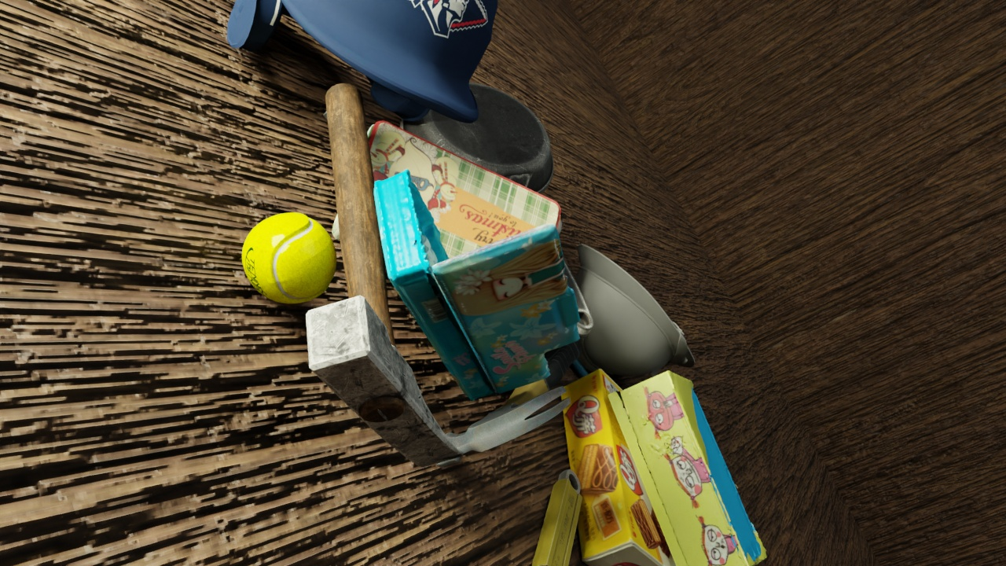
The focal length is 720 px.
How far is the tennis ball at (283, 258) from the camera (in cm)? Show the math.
Edges: (241, 258), (336, 258)
Real size across the view ≈ 6.8 cm
Size in pixels = 336 − 241 = 95 px
Distance = focal length × real size ÷ size in pixels = 720 × 6.8 ÷ 95 = 51.5 cm
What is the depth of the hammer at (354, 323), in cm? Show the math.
Edges: (330, 86), (434, 464)
Real size across the view ≈ 30.7 cm
Size in pixels = √((434 − 330)² + (464 − 86)²) = 392 px
Distance = focal length × real size ÷ size in pixels = 720 × 30.7 ÷ 392 = 56.4 cm
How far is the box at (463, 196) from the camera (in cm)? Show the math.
Edges: (367, 137), (559, 228)
Real size across the view ≈ 20.0 cm
Size in pixels = √((559 − 367)² + (228 − 137)²) = 212 px
Distance = focal length × real size ÷ size in pixels = 720 × 20.0 ÷ 212 = 67.9 cm
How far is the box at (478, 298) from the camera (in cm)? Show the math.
Edges: (408, 172), (469, 399)
Real size across the view ≈ 19.0 cm
Size in pixels = √((469 − 408)² + (399 − 172)²) = 235 px
Distance = focal length × real size ÷ size in pixels = 720 × 19.0 ÷ 235 = 58.2 cm
